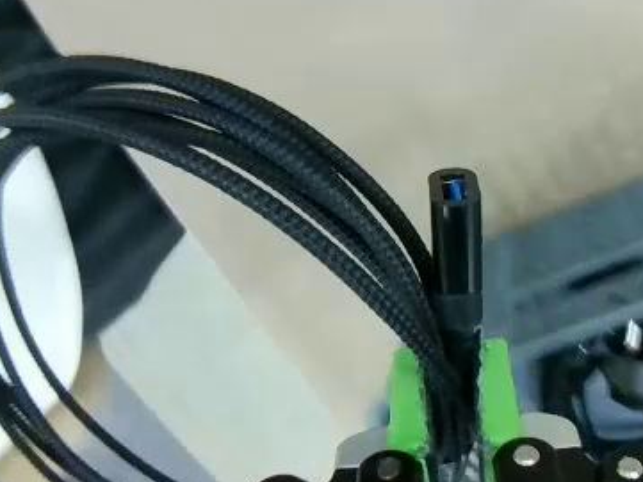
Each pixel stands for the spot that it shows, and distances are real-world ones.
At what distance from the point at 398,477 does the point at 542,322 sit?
0.170 m

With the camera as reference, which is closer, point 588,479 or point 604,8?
point 588,479

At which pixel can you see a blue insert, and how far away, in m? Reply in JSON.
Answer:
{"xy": [455, 189], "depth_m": 0.136}

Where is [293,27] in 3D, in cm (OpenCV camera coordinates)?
(-1.6, -11.2, 32.6)

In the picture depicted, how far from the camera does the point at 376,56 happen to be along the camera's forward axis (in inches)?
12.76

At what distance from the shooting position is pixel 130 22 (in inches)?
13.54

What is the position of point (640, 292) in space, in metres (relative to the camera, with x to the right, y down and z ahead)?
(0.124, 0.020, 0.232)

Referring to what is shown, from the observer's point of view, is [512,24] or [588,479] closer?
[588,479]

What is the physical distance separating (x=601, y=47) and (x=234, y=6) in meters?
0.191

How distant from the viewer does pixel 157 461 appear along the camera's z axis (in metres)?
2.060

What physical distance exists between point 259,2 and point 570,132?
0.177m

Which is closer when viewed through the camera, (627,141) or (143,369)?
(627,141)

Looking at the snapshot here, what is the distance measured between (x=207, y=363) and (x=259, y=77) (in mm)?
1499

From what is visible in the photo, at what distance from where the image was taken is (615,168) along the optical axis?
322mm

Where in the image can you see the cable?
(170, 150)

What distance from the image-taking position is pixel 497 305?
0.291m

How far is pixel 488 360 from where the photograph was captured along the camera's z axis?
0.140m

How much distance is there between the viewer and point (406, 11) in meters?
0.309

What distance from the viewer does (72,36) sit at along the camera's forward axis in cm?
35.6
